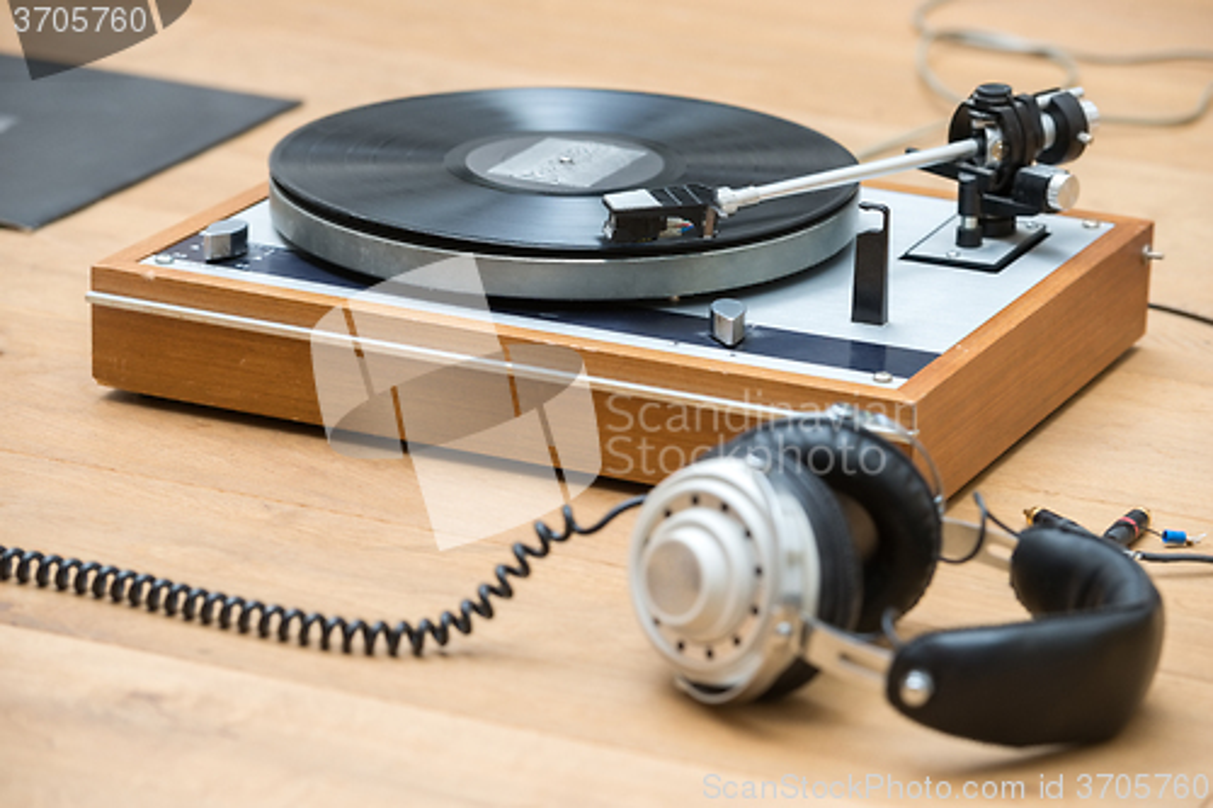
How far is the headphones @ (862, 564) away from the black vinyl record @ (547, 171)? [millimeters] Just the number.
398
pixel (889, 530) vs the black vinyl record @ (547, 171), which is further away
black vinyl record @ (547, 171)
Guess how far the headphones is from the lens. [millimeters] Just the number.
961
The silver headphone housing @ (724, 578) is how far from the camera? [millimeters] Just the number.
909
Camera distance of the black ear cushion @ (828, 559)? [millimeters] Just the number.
908
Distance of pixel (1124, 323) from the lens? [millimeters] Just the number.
1334
